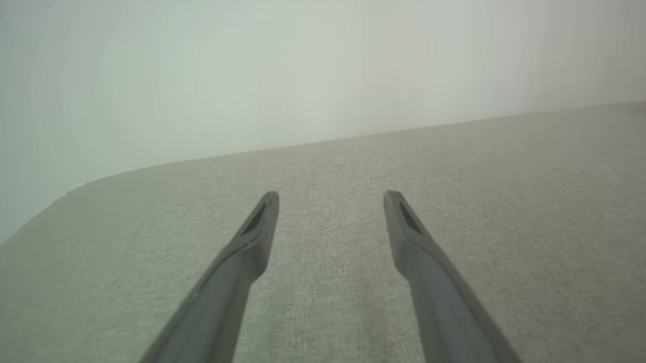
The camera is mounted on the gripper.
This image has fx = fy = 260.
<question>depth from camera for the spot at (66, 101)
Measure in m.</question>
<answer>0.467m.</answer>
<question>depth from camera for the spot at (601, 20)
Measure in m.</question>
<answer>0.477m.</answer>
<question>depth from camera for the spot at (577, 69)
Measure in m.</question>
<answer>0.525m.</answer>
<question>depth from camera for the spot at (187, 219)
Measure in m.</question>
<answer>0.244m.</answer>
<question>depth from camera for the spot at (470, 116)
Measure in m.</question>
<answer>0.558m.</answer>
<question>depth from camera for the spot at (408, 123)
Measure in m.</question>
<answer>0.552m.</answer>
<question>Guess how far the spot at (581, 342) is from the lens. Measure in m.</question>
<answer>0.122m.</answer>
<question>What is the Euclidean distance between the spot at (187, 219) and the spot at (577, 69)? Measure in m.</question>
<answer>0.771m.</answer>
